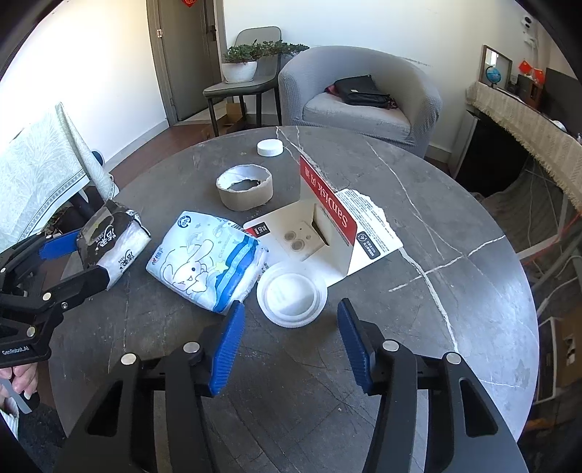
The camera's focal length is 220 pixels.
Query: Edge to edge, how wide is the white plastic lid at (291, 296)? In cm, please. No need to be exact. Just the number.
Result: 4
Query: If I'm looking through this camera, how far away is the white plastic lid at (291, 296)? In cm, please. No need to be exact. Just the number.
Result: 13
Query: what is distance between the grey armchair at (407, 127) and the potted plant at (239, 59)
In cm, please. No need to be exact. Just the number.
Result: 93
